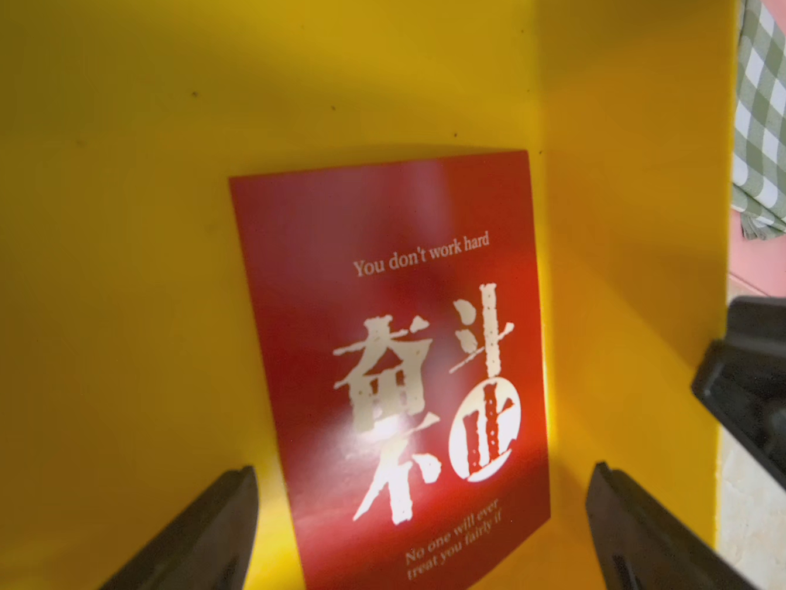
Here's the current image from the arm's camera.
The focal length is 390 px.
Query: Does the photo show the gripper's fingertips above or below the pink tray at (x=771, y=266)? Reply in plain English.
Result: In the photo, the gripper's fingertips are below the pink tray at (x=771, y=266).
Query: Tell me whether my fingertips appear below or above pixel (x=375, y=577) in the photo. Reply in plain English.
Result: In the photo, the fingertips are above pixel (x=375, y=577).
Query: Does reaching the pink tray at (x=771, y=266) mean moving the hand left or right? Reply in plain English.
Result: That's right.
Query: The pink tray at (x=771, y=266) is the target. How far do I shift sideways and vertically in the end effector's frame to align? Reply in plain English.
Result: You'd move 0.340 metres to the right and 0.086 metres down.
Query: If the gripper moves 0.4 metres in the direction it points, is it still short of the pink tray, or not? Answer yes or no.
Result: no
